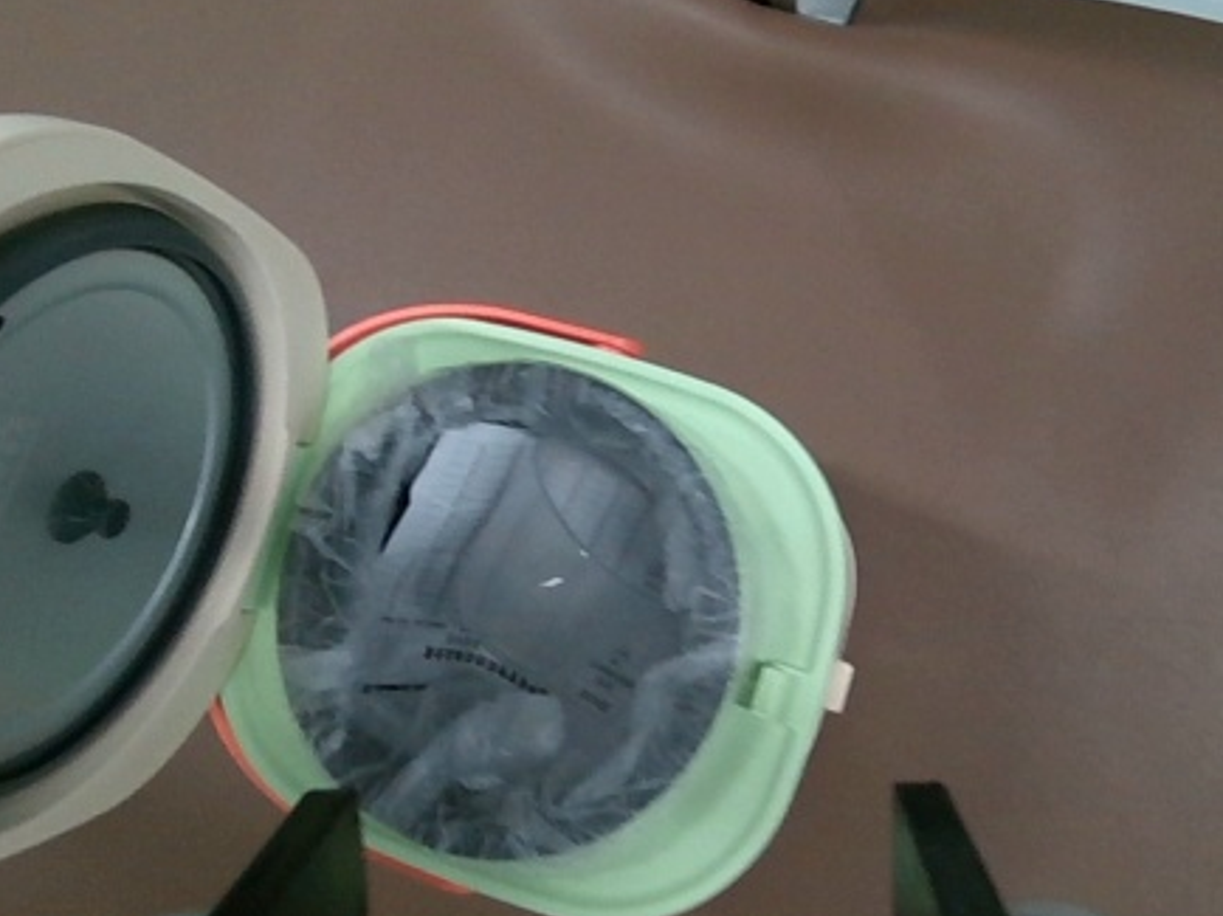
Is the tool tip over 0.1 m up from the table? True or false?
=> True.
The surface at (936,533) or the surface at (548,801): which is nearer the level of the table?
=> surface at (936,533)
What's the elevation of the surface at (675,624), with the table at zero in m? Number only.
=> 0.171
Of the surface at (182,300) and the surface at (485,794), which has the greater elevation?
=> surface at (182,300)
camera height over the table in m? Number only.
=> 0.479
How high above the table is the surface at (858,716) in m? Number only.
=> 0.000
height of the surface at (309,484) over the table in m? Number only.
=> 0.173
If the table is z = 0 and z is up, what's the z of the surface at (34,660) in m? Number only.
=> 0.238
